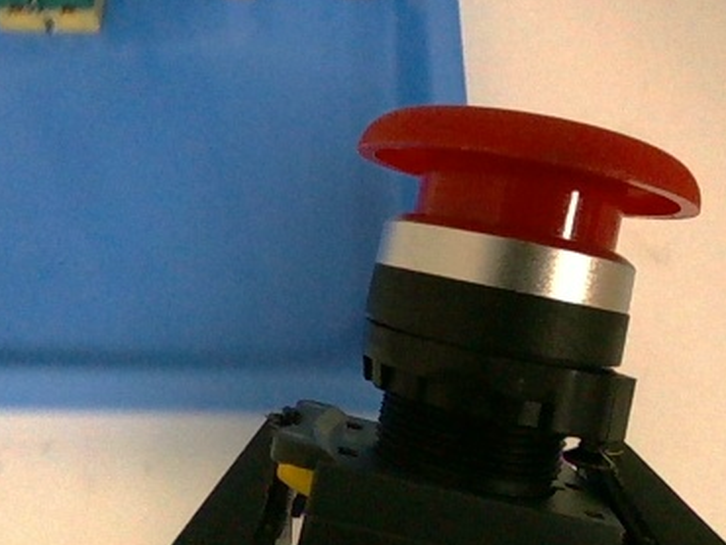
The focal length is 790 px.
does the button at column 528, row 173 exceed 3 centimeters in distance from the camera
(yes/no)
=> yes
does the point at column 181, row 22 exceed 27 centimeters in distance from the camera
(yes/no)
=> yes
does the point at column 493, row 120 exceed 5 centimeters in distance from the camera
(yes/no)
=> yes
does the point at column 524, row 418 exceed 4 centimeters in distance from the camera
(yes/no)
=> yes
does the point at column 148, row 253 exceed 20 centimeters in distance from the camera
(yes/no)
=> yes
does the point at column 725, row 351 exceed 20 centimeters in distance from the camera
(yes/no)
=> yes
